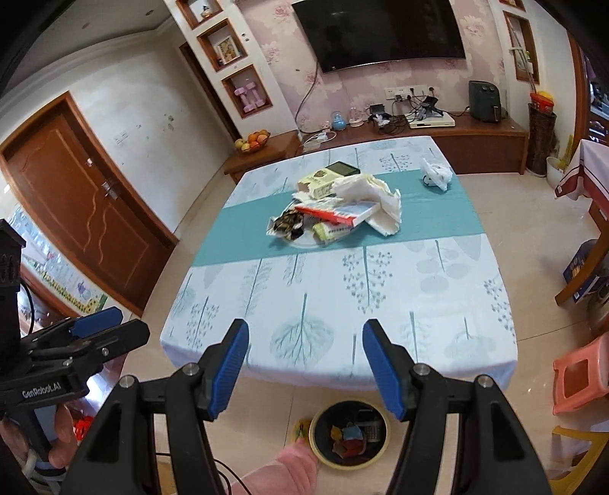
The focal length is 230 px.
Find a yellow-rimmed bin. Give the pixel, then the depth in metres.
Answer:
(350, 432), 0.646 metres

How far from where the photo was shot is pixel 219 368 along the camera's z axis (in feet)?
0.259

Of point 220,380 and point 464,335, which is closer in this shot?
point 220,380

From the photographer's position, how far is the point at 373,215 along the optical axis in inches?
15.65

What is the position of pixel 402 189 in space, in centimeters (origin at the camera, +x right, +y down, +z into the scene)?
(21.1, -15.7, 45.5)

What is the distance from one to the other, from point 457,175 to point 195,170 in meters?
2.725

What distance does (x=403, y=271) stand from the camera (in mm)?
338

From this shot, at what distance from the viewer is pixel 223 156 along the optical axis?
115.87 inches

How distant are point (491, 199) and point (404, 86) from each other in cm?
100.4

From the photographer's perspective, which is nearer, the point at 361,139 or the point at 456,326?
the point at 456,326

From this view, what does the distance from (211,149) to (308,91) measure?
1.862m

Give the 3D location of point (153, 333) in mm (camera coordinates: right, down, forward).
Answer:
(-1160, 543, 1451)

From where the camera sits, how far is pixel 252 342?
1.173 feet

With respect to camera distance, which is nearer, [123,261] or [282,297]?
[282,297]

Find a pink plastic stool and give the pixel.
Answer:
(581,375)

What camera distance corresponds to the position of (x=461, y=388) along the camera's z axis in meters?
0.064

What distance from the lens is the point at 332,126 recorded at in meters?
1.568

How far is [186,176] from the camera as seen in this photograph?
2.336 metres

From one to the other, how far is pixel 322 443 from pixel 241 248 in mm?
641
